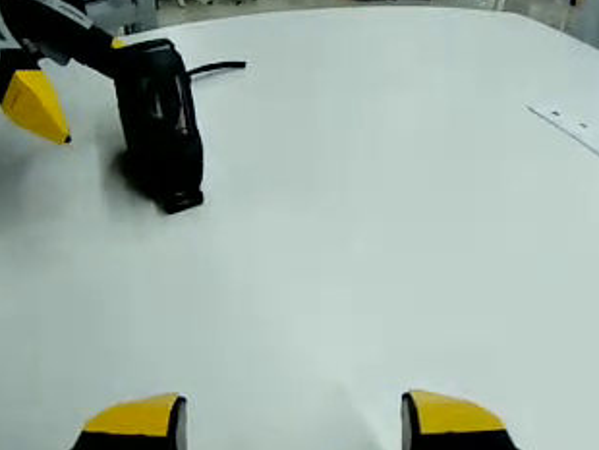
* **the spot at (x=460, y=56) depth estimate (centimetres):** 49.2
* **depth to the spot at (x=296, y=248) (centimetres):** 22.2
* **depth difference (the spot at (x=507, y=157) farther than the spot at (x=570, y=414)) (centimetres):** 15.9
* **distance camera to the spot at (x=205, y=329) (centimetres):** 18.0
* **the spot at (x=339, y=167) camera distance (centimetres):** 28.0
